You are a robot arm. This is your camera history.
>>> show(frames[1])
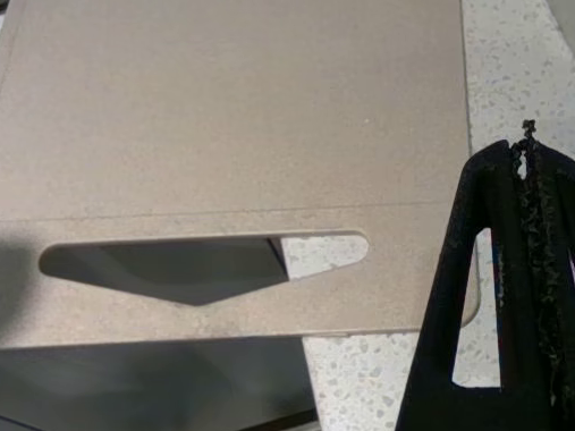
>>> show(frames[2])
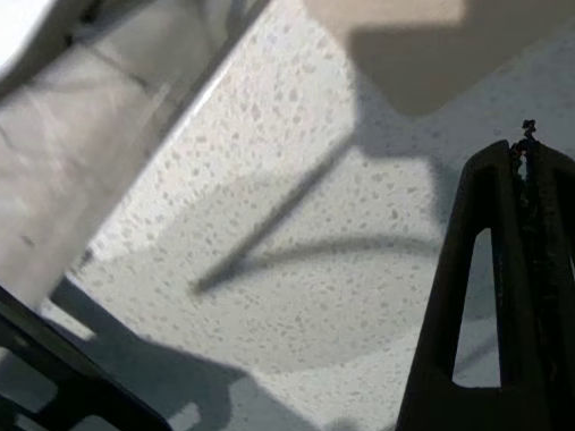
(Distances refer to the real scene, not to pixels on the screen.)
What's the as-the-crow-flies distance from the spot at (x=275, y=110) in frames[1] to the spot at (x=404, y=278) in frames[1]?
roughly 11.4 centimeters
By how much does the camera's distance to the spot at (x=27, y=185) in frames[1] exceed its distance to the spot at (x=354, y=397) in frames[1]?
Depth difference is 8.1 centimeters.
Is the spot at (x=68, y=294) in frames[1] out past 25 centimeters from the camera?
yep
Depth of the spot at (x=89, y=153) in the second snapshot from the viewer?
Roughly 119.3 centimeters from the viewpoint.
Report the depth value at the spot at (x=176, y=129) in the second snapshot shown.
Its depth is about 32.0 centimeters.
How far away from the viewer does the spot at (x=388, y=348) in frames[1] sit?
Estimated at 31.7 centimeters.
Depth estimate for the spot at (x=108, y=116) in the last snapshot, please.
The camera is 117.0 centimeters from the spot at (x=108, y=116) in the last snapshot.
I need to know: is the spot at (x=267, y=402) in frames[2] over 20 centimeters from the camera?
yep
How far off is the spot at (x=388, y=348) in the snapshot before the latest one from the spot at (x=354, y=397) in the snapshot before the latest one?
About 2.5 centimeters, straight-line.
